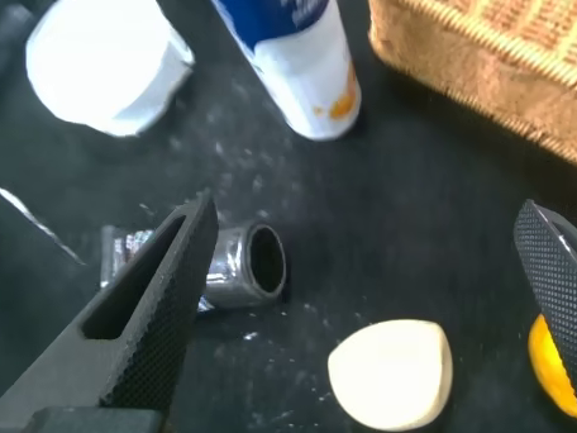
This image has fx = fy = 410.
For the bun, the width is 6 cm.
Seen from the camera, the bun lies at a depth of 20 cm.
